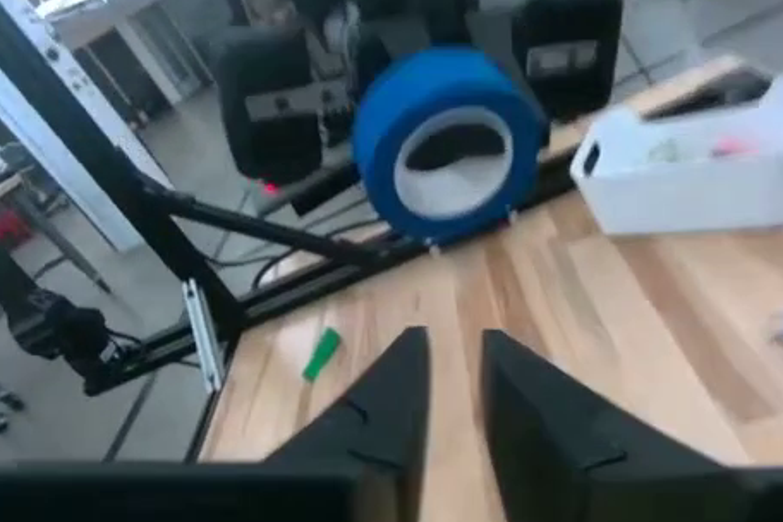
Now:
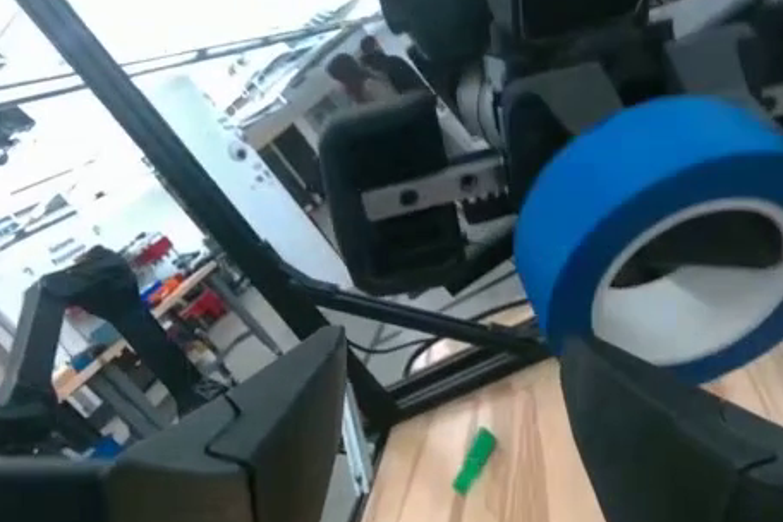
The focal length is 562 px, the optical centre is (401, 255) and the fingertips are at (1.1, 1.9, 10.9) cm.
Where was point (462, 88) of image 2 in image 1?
[328, 25]
